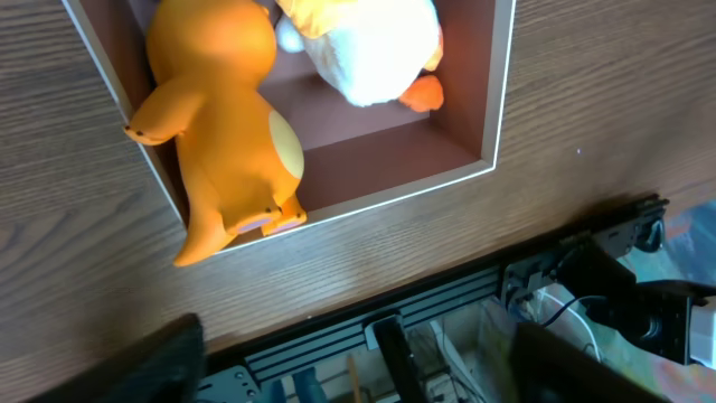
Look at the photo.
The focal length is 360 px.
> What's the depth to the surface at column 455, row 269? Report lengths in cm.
I'd estimate 42.8 cm.
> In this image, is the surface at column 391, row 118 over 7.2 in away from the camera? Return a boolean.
true
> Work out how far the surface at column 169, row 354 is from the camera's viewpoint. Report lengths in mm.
The surface at column 169, row 354 sits about 78 mm away.
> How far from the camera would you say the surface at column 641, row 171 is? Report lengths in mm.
Close to 443 mm.
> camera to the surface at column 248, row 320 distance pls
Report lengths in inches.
I'd say 14.8 in.
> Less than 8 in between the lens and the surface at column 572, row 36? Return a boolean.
false
